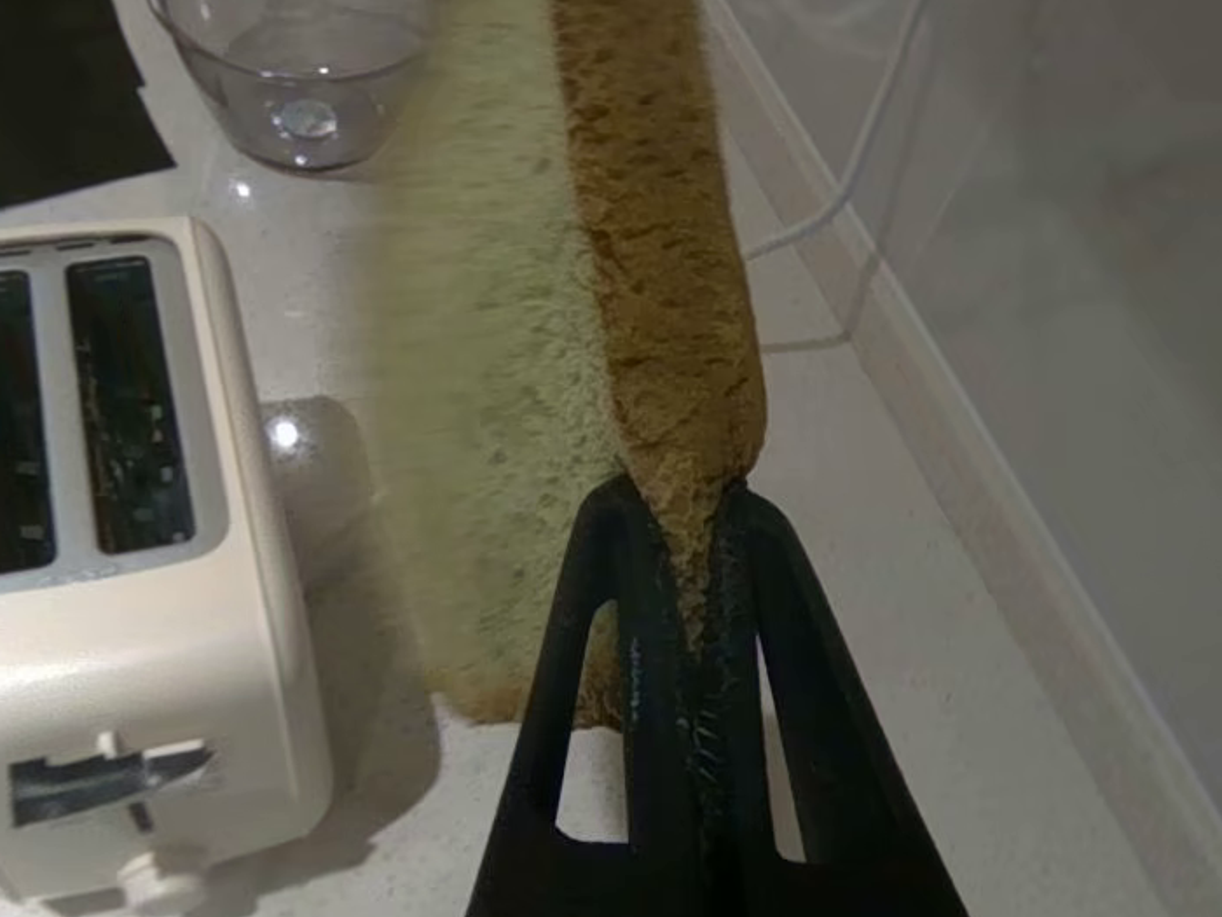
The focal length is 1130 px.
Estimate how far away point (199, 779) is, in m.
0.37
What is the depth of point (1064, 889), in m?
0.52
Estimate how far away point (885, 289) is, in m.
0.67
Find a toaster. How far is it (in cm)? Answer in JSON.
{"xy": [95, 708], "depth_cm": 33.6}
